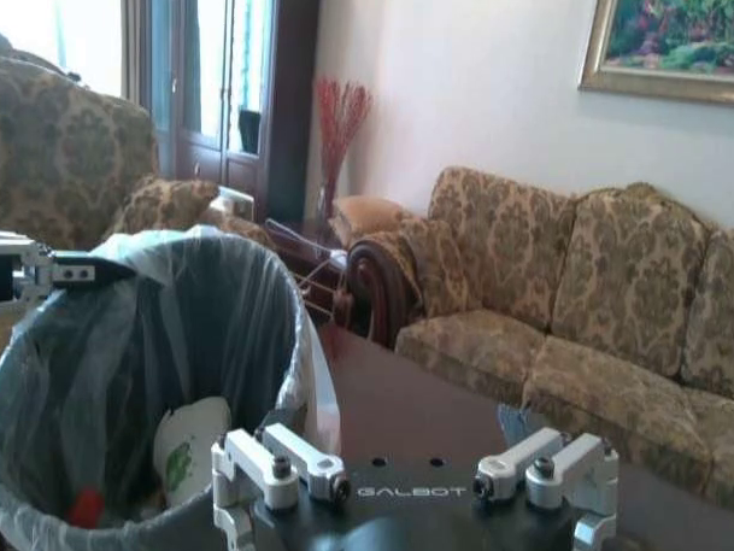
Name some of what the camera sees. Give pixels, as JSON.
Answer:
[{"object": "white cup", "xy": [188, 452]}, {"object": "bin", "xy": [147, 352]}]

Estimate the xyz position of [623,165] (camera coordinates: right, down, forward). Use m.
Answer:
(1.347, -0.432, 2.016)

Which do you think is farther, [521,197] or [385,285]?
[521,197]

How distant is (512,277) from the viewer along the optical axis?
6.580ft

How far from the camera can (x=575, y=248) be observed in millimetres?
1897

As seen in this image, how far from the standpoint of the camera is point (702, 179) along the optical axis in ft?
6.07

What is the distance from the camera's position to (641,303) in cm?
173.4

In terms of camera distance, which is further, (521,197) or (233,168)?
(233,168)

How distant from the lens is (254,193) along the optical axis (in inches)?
113.06

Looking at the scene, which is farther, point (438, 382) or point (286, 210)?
point (286, 210)

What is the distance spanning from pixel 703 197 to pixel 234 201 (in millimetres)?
2552

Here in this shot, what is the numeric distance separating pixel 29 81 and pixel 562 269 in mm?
2288

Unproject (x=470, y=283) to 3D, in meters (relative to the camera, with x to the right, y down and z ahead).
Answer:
(0.546, 0.033, 2.056)

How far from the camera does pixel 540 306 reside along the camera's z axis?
1.94 m

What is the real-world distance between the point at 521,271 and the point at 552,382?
0.66 m

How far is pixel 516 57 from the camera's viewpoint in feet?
7.40

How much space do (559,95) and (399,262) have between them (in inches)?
48.00

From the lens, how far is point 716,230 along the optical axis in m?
1.67
